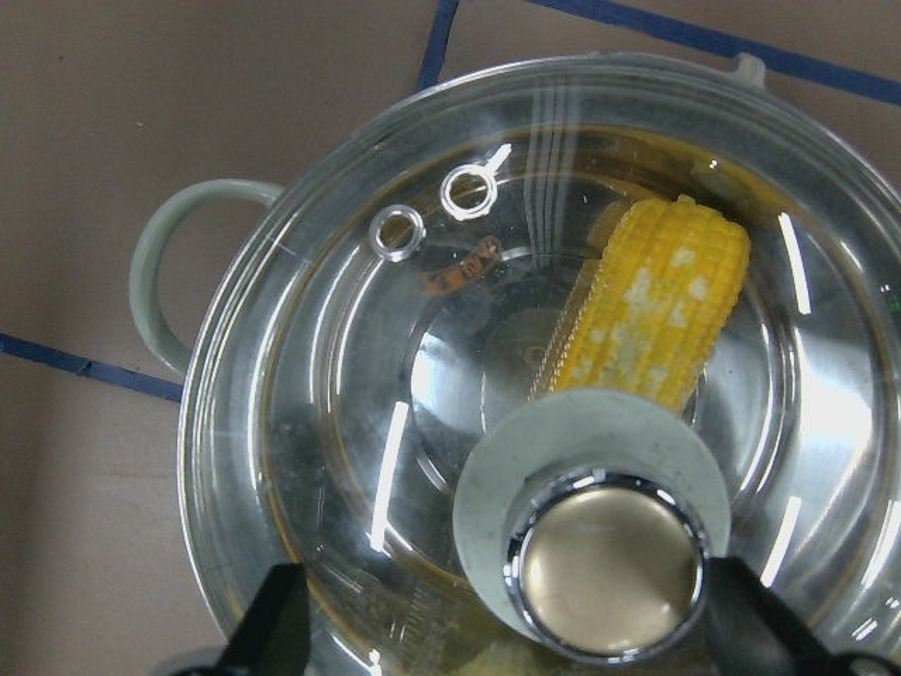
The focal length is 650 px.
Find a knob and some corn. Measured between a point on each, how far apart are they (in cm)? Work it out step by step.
Knob: at (604, 571), depth: about 14.0 cm
Corn: at (656, 302), depth: about 22.8 cm
Difference across the image: about 7.3 cm
Depth difference = 22.8 - 14.0 = 8.8 cm
Distance = sqrt(difference across the image^2 + depth difference^2) = sqrt(7.3^2 + 8.8^2) = 11.4 cm
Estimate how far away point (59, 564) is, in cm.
36.8
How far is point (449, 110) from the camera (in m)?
0.189
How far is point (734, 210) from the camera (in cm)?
22.2
